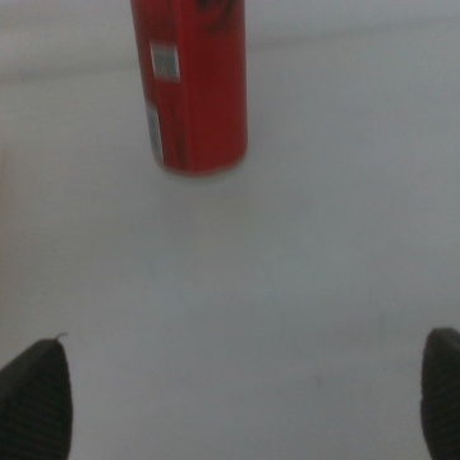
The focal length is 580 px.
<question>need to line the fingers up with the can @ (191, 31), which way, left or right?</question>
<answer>left</answer>
